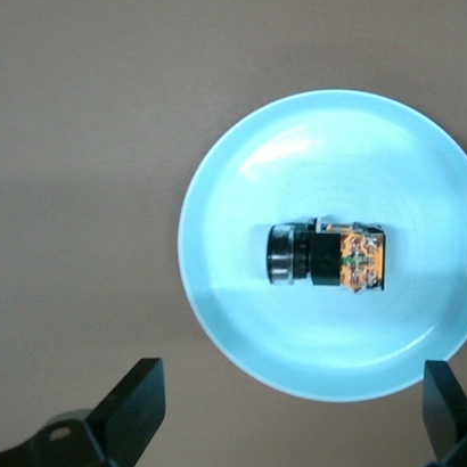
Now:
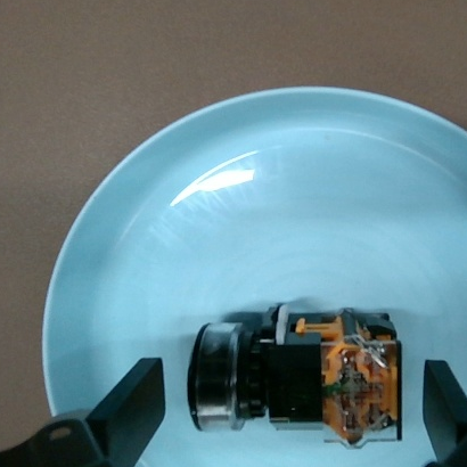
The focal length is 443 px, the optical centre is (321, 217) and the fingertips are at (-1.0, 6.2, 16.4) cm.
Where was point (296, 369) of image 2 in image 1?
[326, 247]
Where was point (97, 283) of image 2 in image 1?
[208, 202]
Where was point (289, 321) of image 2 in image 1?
[322, 226]
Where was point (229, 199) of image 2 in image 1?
[288, 154]
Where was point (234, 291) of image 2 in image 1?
[289, 208]
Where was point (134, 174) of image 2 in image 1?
[232, 141]
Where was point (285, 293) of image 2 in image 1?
[320, 211]
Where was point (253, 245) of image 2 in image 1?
[302, 182]
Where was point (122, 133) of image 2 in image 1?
[224, 112]
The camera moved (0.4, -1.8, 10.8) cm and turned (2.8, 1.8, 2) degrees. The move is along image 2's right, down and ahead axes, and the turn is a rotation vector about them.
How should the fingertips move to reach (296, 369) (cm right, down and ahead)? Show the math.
Match in image 1: (326, 247)
Lens distortion: small
With the camera's turn undone = (326, 247) rotated by (-2.8, -1.8, -2) degrees = (314, 269)
Disparity in y = 269 - 369 = -100 px
Pixels from centre = 269 - 217 = 52 px
Depth = (focal length · move down - pixels from centre · move ahead) / disparity = (443 · (-1.8) - 52 · 10.8) / (-100) = (-797.4 - 561.6) / (-100) = -1359 / (-100) = 13.6 cm
Right of the camera = (x - centre x) · depth / focal length = (296 - 321) · 13.6 / 443 = -0.8 cm
Down from the camera = (y - centre y) · depth / focal length = (369 - 217) · 13.6 / 443 = 4.7 cm
From the fingertips = (right, down, depth) - fingertips = (-0.8, 4.7, 13.6) - (-1.0, 6.2, 16.4) = (0.2, -1.5, -2.8) cm
Between the fingers? maybe
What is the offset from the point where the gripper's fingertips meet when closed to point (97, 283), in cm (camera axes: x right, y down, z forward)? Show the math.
Match in image 1: (208, 202)
Lens distortion: small
With the camera's turn undone = (208, 202) rotated by (-2.8, -1.8, -2) degrees = (193, 228)
Disparity in x = 193 - 97 = 96 px
Pixels from centre = 193 - 321 = -128 px
Depth = (focal length · move right - pixels from centre · move ahead) / disparity = (443 · 0.4 - (-128) · 10.8) / 96 = (177.2 - (-1382.4)) / 96 = 1559.6 / 96 = 16.2 cm
Right of the camera = (x - centre x) · depth / focal length = (97 - 321) · 16.2 / 443 = -8.2 cm
Down from the camera = (y - centre y) · depth / focal length = (283 - 217) · 16.2 / 443 = 2.4 cm
From the fingertips = (right, down, depth) - fingertips = (-8.2, 2.4, 16.2) - (-1.0, 6.2, 16.4) = (-7.2, -3.8, -0.2) cm
Between the fingers? no
